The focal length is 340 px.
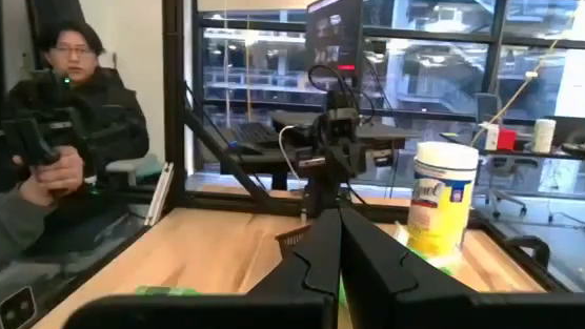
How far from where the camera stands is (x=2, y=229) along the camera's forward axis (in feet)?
2.34

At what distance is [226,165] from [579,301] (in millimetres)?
846

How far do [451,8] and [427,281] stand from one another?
419.6 centimetres

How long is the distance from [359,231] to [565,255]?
3.63 metres

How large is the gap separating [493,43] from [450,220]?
3.72m

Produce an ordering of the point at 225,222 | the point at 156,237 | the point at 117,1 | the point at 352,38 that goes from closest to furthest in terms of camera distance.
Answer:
the point at 156,237 < the point at 225,222 < the point at 352,38 < the point at 117,1

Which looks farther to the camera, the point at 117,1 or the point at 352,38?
the point at 117,1

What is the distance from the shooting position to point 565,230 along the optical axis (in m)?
3.30

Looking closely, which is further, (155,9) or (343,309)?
(155,9)

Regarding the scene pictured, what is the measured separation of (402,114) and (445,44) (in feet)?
2.86

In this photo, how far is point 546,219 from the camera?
351.1 centimetres

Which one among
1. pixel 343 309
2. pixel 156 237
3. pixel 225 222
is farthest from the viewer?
pixel 225 222

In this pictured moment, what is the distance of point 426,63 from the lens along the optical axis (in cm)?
359.6

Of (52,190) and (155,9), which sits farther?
(155,9)

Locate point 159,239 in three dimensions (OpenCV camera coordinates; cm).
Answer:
(-26.5, 14.9, 69.5)

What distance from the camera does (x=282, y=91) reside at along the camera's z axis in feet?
12.09

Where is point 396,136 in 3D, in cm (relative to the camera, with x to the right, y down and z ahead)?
(40.7, -11.1, 131.6)

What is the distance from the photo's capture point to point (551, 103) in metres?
3.52

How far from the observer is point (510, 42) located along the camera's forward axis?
11.504 ft

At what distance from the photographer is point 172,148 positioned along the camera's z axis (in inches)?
32.67

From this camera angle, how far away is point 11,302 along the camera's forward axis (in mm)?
413

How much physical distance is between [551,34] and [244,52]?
3.29 m

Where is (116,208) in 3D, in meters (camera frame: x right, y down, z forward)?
(-0.447, 0.112, 0.889)
